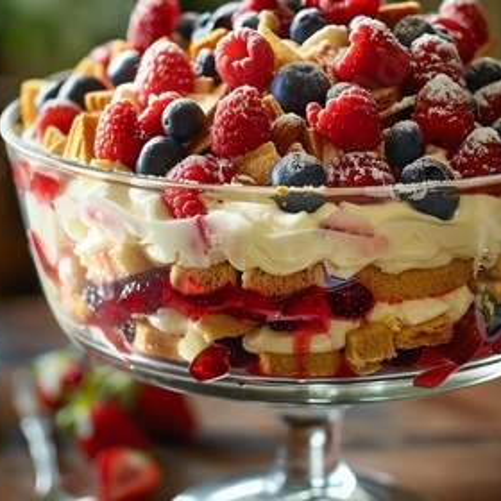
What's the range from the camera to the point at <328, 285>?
~0.568 metres
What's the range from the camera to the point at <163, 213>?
~0.573 metres
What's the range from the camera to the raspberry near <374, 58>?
~0.604 metres
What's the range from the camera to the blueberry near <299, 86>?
~0.596 metres
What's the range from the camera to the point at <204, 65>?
~0.633 metres
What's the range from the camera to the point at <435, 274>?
~0.572 metres
